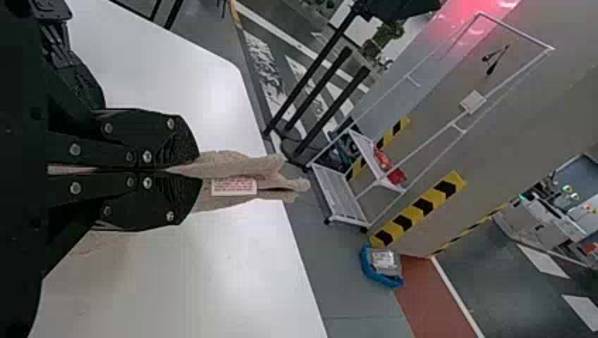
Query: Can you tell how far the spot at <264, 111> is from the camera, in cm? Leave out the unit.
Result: 280.5
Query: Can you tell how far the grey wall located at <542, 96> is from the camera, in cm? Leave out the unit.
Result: 166.6
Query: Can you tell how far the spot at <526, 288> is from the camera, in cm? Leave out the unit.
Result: 403.2
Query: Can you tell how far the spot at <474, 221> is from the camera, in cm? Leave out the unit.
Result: 241.7
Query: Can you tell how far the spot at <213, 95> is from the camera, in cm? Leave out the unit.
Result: 70.5
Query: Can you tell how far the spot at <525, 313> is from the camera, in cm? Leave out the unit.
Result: 333.3
